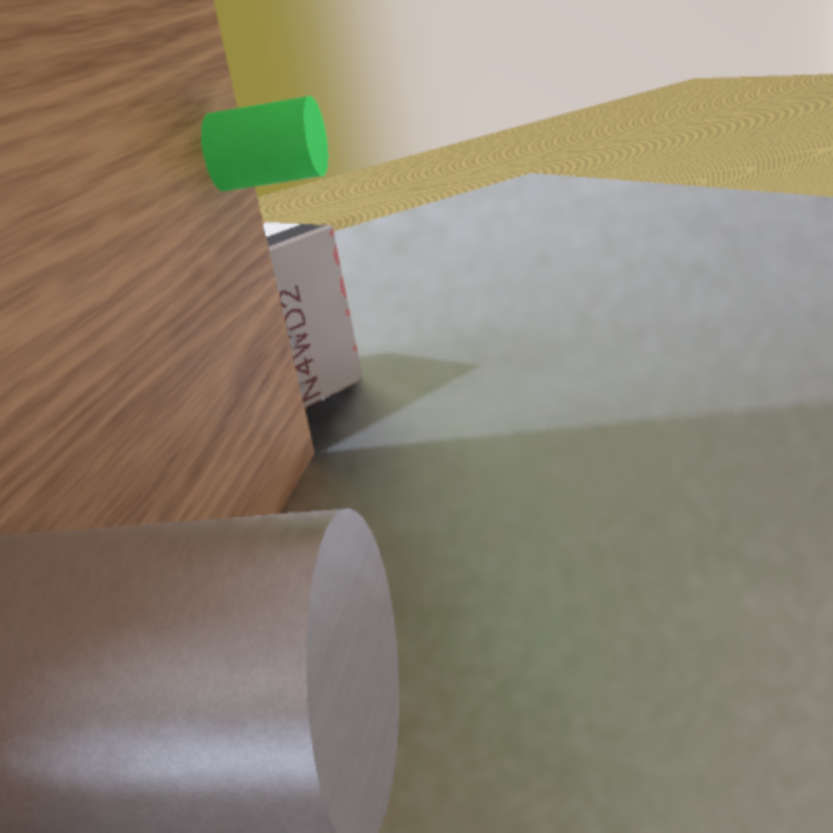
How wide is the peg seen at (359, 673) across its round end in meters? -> 0.037
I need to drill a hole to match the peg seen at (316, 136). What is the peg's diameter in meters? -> 0.016
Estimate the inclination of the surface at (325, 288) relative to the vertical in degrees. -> 0
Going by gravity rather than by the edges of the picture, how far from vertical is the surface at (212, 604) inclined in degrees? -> 58
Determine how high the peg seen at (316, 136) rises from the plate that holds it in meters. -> 0.021
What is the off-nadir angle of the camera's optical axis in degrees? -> 69
